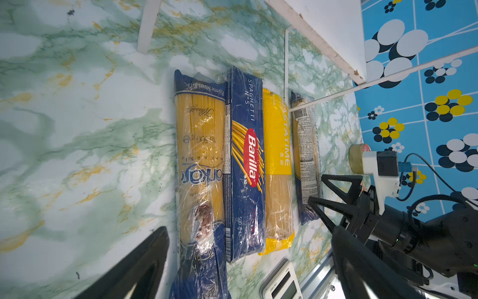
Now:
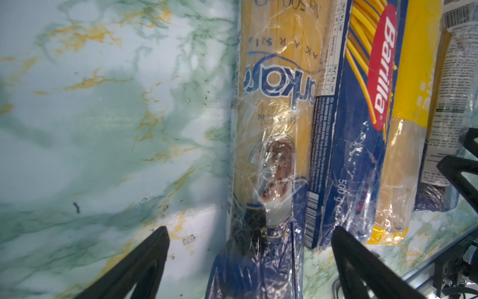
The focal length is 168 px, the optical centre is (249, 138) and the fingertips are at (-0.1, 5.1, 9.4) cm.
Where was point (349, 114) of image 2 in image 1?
[238, 182]
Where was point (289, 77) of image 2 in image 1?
[204, 173]
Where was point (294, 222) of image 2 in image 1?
[216, 247]
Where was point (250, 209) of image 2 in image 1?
[190, 246]
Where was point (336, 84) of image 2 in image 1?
[230, 168]
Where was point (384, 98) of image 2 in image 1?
[255, 170]
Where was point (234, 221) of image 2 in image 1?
[181, 256]
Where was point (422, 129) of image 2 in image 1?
[287, 176]
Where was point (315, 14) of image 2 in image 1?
[213, 141]
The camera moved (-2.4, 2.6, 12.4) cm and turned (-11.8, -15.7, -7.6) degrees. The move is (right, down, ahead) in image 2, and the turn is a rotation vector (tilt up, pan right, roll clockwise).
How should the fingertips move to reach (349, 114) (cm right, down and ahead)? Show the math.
Match in image 1: (238, 182)
Lens distortion: small
With the camera's turn undone = (238, 182) rotated by (11.8, 15.7, 7.6) degrees = (281, 148)
Disparity in x = 281 - 349 = -68 px
Pixels from centre = 281 - 249 = 32 px
Depth = (focal length * move right - pixels from centre * move ahead) / disparity = (168 * (-2.4) - 32 * 12.4) / (-68) = (-403.2 - 396.8) / (-68) = -800 / (-68) = 11.8 cm
Right of the camera ~ 7.0 cm
Down from the camera ~ -1.5 cm
Offset = (right, down, depth) - fingertips = (7.0, -1.5, 11.8) - (-0.1, 5.1, 9.4) = (7.1, -6.6, 2.4) cm
Between the fingers? no
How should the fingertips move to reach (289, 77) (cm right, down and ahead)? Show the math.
Match in image 1: (204, 173)
Lens distortion: small, but non-square pixels can throw off triangulation
Estimated depth ~ 10.2 cm
Right of the camera ~ 2.4 cm
Down from the camera ~ -3.5 cm
Offset = (right, down, depth) - fingertips = (2.4, -3.5, 10.2) - (-0.1, 5.1, 9.4) = (2.5, -8.6, 0.8) cm
Between the fingers? no
